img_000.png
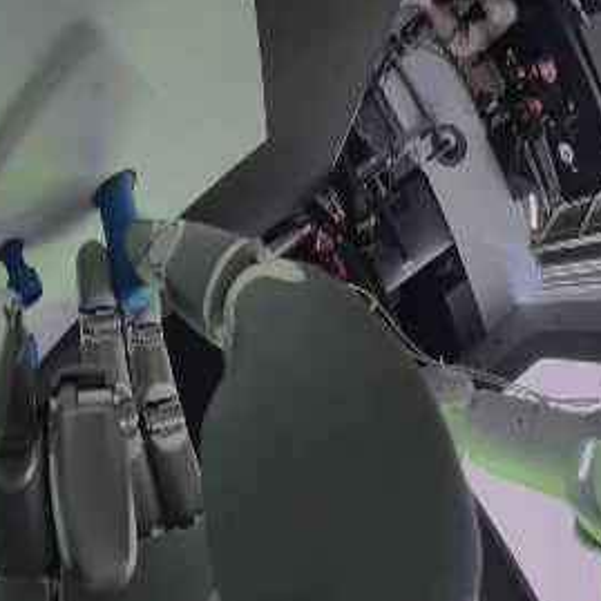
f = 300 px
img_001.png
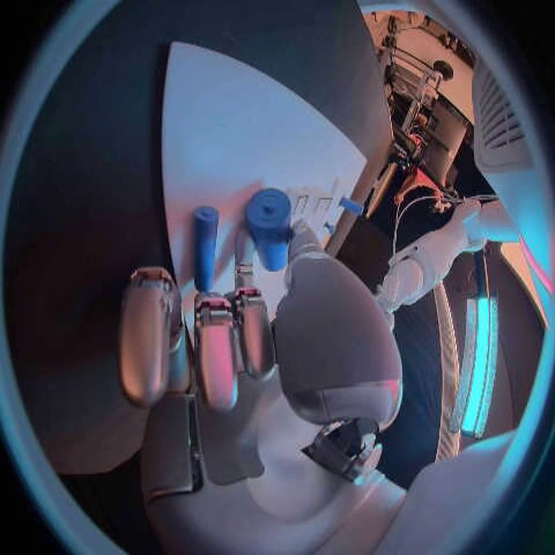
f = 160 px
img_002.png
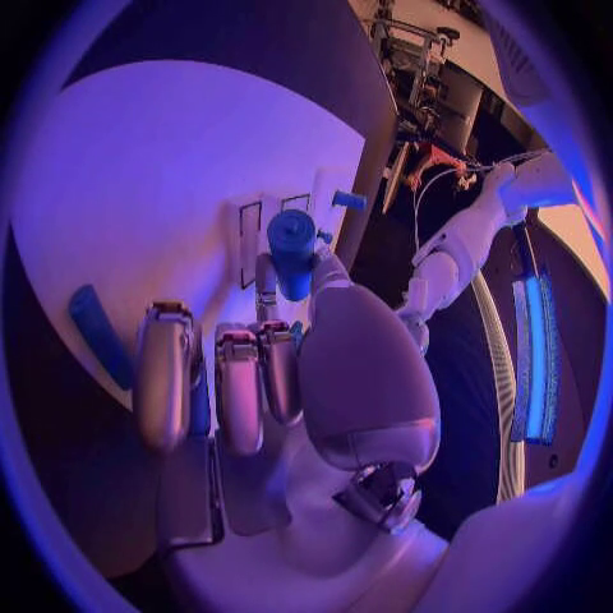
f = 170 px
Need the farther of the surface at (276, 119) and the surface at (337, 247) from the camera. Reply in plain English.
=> Depth comparison of the surface at (276, 119) and the surface at (337, 247): the farther is the surface at (337, 247).
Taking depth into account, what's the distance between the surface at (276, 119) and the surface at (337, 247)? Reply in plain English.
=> Going straight from the surface at (276, 119) to the surface at (337, 247) covers 320 millimetres.
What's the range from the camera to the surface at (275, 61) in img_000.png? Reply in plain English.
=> Relative to the camera, the surface at (275, 61) in img_000.png sits at a depth of 145 millimetres.
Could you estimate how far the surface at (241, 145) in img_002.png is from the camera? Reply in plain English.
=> From the lens, the surface at (241, 145) in img_002.png is about 87 millimetres away.
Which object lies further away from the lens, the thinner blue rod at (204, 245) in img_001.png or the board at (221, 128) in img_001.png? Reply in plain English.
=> Comparing the thinner blue rod at (204, 245) in img_001.png with the board at (221, 128) in img_001.png, the object at greater depth is the thinner blue rod.
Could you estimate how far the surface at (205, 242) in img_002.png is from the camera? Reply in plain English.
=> The distance between the camera and the surface at (205, 242) in img_002.png comes out to 98 millimetres.
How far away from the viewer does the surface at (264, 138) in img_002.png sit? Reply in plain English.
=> By my estimate, the surface at (264, 138) in img_002.png is 97 millimetres from the camera.
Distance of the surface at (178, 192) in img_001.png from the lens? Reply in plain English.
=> The surface at (178, 192) in img_001.png appears at a camera distance of 70 millimetres.
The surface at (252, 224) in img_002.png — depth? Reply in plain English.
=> In camera coordinates, the surface at (252, 224) in img_002.png has a depth of 112 millimetres.
